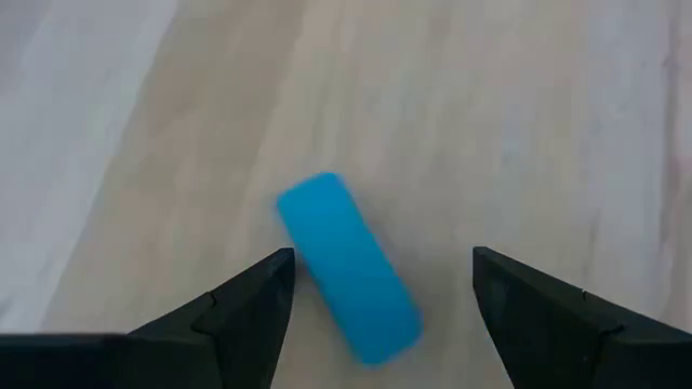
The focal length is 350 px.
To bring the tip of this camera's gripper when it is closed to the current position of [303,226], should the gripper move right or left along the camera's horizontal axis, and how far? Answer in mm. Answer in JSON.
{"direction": "left", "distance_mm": 24}

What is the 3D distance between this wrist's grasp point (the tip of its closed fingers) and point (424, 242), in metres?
0.02

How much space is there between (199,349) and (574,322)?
2.56 inches

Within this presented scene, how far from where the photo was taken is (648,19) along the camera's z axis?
13.8 centimetres

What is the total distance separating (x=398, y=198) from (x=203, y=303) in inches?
2.76

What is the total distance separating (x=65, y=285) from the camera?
0.11 m

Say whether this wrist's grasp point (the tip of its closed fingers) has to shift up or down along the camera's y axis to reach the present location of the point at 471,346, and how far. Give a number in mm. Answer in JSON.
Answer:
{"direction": "down", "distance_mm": 27}

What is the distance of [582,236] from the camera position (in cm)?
11.8

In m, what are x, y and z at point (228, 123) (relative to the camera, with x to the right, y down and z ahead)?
(-0.042, -0.026, 0.122)

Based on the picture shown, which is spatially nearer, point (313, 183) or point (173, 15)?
point (313, 183)

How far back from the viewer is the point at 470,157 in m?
0.12

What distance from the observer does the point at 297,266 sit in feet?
0.37

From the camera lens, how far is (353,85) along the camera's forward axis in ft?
0.42

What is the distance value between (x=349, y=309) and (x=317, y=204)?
1.25 inches

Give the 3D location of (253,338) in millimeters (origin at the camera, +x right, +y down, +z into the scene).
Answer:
(-20, 30, 74)

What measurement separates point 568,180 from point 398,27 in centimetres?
8.4

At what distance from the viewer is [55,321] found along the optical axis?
4.16 inches

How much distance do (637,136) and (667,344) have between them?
10.9cm

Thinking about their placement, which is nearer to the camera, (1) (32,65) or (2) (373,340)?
(2) (373,340)

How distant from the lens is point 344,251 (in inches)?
4.02

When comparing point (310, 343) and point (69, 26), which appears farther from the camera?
point (69, 26)

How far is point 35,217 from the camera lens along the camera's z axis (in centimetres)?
11.2

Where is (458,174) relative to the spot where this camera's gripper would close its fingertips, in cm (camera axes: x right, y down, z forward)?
(2.8, -2.7, 1.2)

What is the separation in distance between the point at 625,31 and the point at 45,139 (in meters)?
0.22

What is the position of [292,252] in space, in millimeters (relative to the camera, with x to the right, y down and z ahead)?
(-17, 16, 106)
